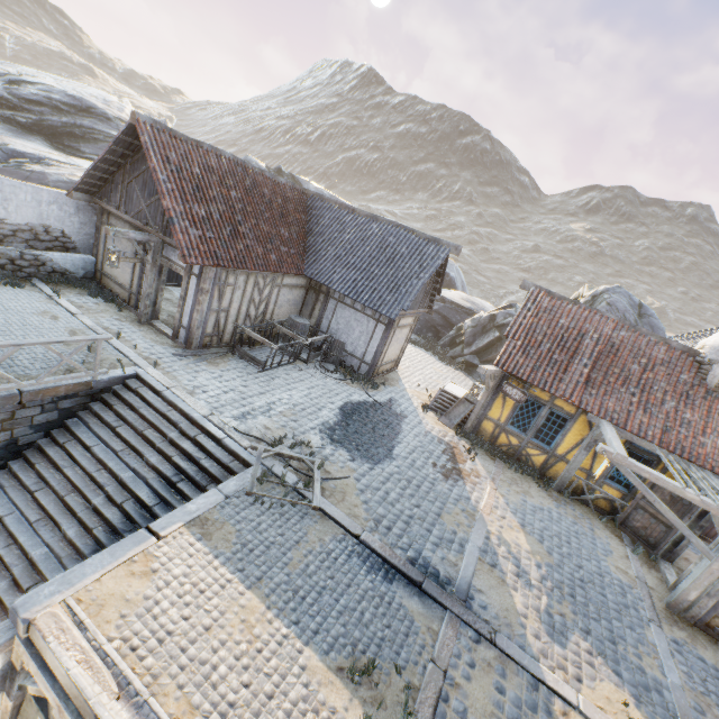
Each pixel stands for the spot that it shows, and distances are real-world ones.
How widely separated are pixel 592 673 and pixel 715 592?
441cm

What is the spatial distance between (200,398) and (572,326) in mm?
12267

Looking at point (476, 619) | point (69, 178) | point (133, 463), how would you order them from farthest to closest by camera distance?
point (69, 178), point (133, 463), point (476, 619)

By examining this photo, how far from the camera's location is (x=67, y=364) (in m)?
8.81

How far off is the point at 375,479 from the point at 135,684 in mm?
5906

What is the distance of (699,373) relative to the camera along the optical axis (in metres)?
11.4

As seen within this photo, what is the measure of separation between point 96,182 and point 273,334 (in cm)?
755

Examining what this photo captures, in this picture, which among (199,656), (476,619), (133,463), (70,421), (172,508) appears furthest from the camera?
(70,421)

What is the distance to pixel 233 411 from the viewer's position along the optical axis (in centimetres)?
953

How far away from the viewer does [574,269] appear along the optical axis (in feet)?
235

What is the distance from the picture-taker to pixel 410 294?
13.2 metres

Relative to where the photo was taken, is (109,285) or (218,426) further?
(109,285)

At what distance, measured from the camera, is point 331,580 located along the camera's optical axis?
246 inches

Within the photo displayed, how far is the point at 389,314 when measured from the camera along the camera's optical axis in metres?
12.9

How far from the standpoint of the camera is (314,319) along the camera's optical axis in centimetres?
1556

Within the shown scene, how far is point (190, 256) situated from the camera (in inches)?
388

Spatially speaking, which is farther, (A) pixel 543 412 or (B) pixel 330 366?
(B) pixel 330 366

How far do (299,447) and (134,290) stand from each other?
846 centimetres

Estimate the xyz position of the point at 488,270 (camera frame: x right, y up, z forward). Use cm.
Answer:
(2248, 1560, 6281)

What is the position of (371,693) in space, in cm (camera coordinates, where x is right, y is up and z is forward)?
(16, -459, 493)

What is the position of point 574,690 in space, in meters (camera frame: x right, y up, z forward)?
(3.56, -5.47, 5.95)

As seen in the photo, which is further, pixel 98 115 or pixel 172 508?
pixel 98 115

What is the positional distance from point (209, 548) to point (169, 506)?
220 cm
